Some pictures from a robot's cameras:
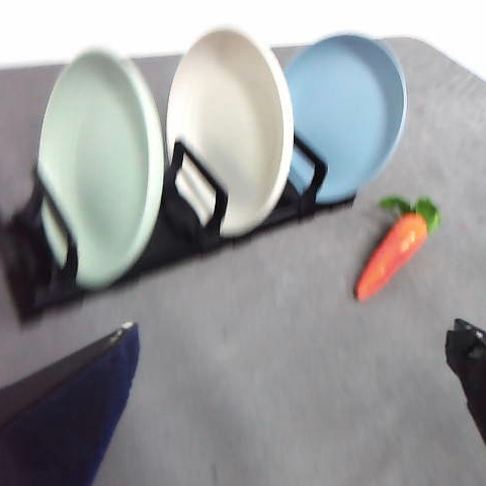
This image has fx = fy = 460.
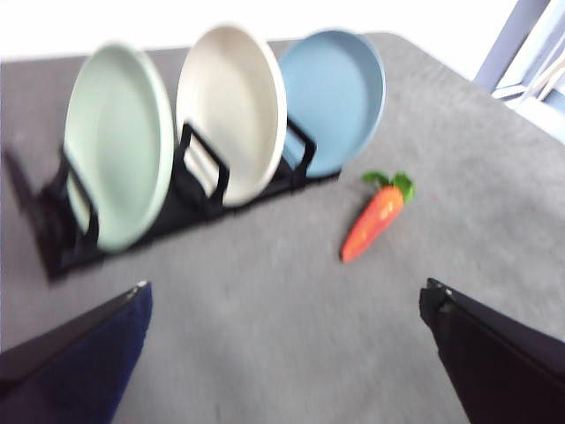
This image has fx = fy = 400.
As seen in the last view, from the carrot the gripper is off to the left.
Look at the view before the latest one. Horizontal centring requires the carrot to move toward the left.
